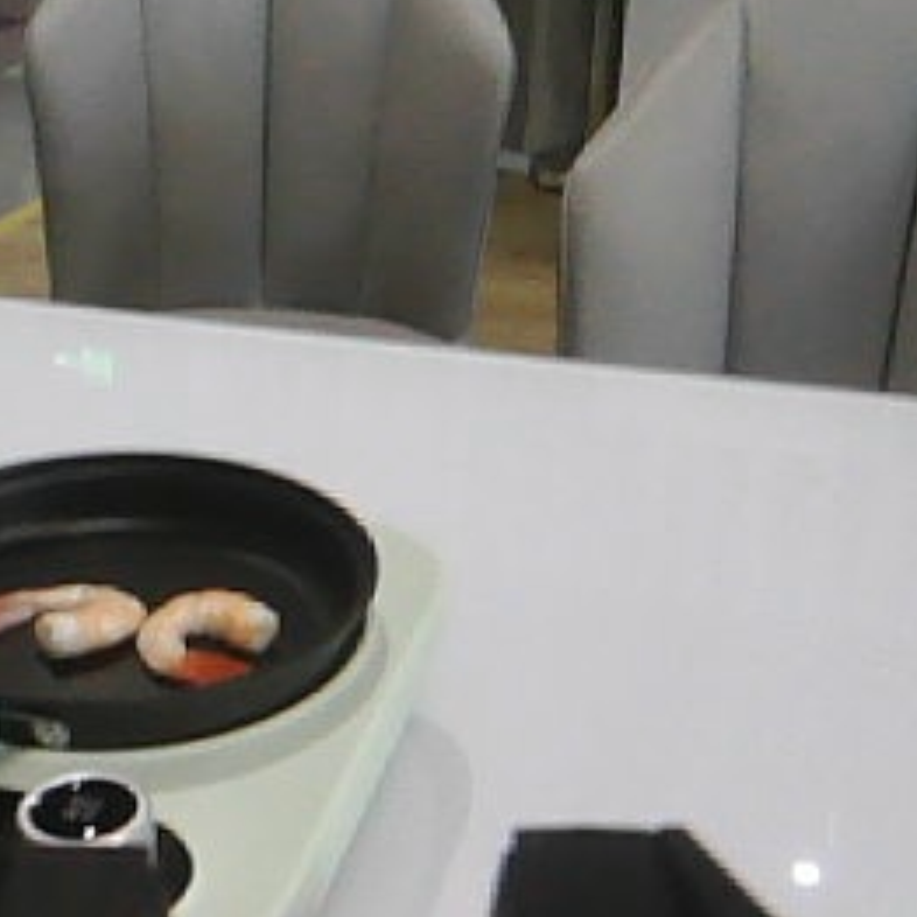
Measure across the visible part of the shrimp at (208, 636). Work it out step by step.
True size ≈ 4.2 cm
Edges: (137, 645), (276, 628)
Apparent size = √((276 - 137)² + (645 - 628)²) = 140 px
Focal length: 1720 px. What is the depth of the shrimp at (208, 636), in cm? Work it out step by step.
Distance = focal length · true size / apparent size = 1720 · 4.2 / 140 = 51.6 cm
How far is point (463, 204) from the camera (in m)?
1.699
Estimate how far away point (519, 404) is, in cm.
85.3
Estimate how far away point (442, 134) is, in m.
1.693
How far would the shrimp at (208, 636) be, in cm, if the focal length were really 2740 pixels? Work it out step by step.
Distance = focal length · true size / apparent size = 2740 · 4.2 / 140 = 82.2 cm
